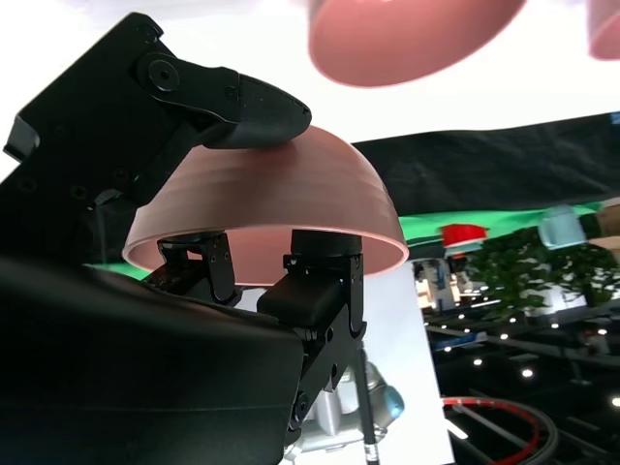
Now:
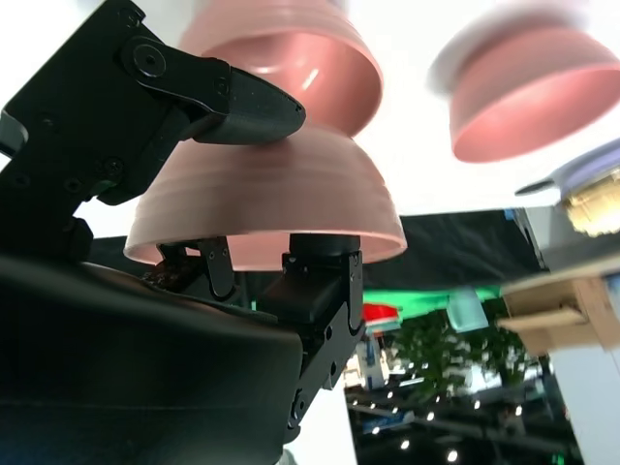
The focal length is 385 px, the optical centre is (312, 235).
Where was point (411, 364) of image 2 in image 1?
[484, 286]
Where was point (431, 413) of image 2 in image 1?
[505, 332]
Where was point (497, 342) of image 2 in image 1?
[582, 262]
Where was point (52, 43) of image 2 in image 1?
out of view
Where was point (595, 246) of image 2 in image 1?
out of view
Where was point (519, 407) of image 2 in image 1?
[603, 326]
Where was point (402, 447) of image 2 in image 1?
[475, 363]
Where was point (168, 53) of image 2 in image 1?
on the gripper
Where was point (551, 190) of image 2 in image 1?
out of view
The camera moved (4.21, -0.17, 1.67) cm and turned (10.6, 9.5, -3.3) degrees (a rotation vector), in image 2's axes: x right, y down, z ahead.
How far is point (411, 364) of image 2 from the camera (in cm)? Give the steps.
Same point in image 1: (484, 286)
Lens distortion: small
Without the rotation = (484, 286) rotated by (-10.6, -9.5, 3.3) degrees = (413, 364)
Shift in x = 413 - 411 = 2 px, too small to triangulate
Depth by eye ≈ 351.8 cm
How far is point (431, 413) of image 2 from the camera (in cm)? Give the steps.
Same point in image 1: (505, 332)
Lens distortion: small
Without the rotation = (505, 332) rotated by (-10.6, -9.5, 3.3) degrees = (433, 412)
Shift in x = 433 - 431 = 2 px, too small to triangulate
Depth by eye ≈ 497.1 cm
